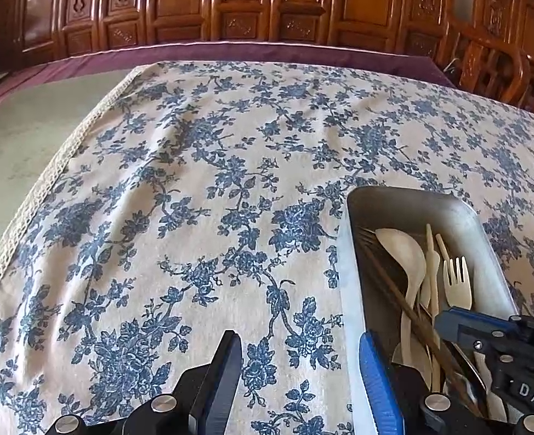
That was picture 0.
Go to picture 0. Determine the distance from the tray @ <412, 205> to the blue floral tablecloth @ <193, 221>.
0.201m.

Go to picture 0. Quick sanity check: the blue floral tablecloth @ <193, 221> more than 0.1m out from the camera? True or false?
True.

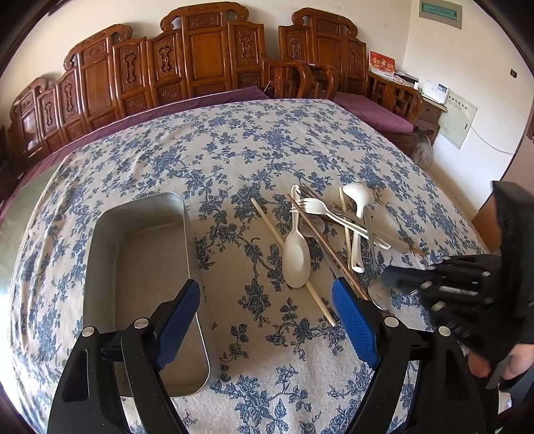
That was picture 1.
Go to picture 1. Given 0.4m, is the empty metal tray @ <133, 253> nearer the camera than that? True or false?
True.

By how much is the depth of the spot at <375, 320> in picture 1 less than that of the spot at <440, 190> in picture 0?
0.290m.

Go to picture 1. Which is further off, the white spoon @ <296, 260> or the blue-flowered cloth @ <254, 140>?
The blue-flowered cloth.

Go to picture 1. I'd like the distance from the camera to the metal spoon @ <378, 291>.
0.206m.

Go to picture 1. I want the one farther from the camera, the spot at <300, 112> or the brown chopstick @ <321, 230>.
The spot at <300, 112>.

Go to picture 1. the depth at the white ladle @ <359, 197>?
0.269m.

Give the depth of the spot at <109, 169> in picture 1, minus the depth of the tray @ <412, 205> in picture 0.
0.063m.

